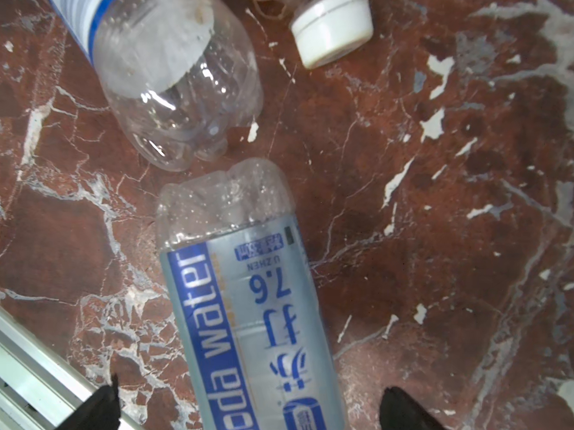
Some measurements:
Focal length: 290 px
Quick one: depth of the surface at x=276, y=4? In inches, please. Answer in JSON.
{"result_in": 5.9}

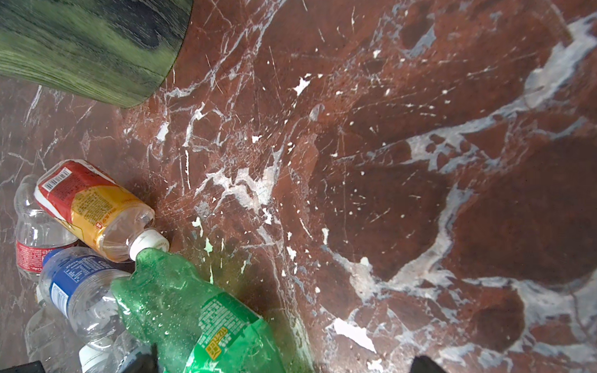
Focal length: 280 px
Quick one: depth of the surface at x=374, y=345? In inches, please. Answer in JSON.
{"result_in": 6.3}

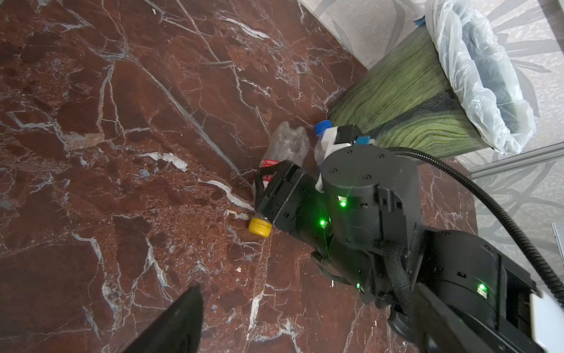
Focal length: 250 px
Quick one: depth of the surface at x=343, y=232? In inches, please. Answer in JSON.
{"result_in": 7.6}

